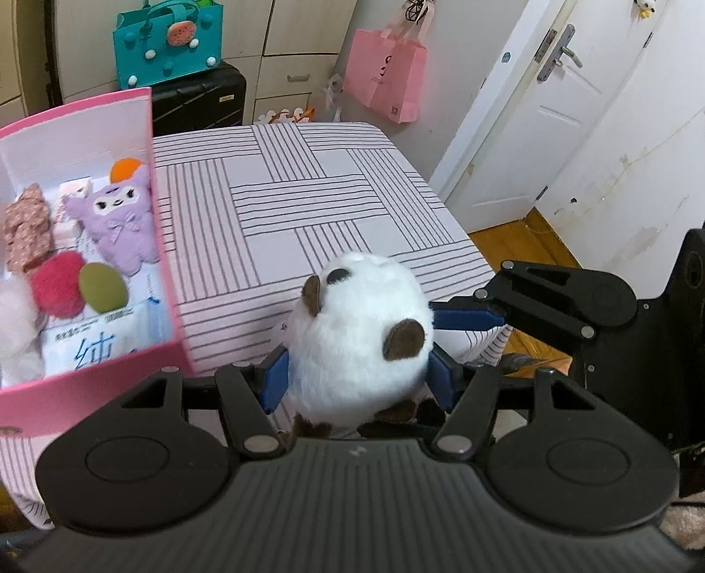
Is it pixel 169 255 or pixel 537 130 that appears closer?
pixel 169 255

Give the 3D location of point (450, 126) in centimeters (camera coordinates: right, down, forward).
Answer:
(27.6, -42.4, 86.4)

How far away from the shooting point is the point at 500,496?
0.041 meters

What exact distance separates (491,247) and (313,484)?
158.0cm

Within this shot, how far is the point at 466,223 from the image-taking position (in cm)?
135.3

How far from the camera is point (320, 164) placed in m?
0.416

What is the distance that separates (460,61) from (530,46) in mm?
215

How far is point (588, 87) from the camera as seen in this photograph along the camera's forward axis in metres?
0.870

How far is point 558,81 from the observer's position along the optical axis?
77.1 centimetres

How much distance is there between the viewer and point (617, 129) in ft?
3.545

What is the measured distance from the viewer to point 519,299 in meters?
0.155

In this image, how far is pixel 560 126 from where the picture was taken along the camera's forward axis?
1.026 metres

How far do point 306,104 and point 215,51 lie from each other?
1.970 ft

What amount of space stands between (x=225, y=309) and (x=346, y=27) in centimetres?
122.3

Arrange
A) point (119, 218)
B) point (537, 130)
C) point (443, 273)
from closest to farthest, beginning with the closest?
point (119, 218) → point (443, 273) → point (537, 130)

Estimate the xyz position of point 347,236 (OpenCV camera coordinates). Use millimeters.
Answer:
(-8, -39, 353)

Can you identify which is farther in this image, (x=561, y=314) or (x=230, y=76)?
(x=230, y=76)

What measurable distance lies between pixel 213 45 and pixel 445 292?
83.4 centimetres

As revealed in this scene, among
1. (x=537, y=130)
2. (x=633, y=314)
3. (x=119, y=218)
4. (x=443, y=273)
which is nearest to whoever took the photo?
(x=633, y=314)

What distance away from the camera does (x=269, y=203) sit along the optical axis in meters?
0.347

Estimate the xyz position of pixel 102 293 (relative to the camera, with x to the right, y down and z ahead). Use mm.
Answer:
(-196, 16, 199)

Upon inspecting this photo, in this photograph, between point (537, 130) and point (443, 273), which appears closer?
point (443, 273)

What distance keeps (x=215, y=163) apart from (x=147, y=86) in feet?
1.842
